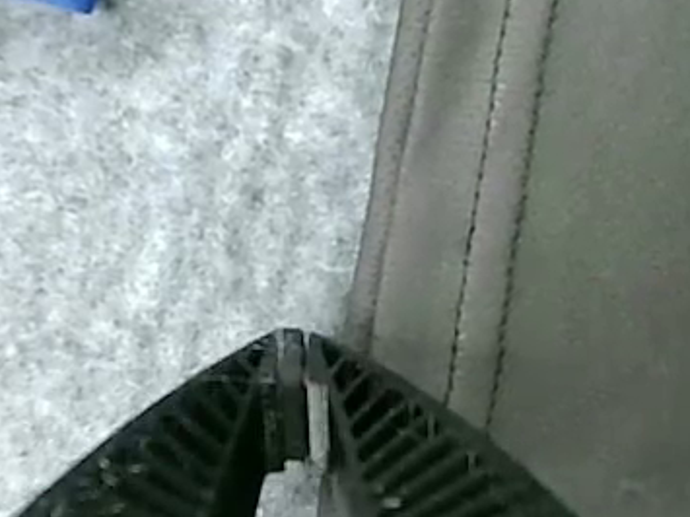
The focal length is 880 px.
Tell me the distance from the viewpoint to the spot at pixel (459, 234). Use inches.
4.8 inches
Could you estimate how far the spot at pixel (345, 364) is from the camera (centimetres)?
11.6 centimetres
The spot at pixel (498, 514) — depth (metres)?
0.091 metres
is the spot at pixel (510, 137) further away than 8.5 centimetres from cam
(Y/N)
Y
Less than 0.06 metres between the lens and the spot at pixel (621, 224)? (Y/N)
N
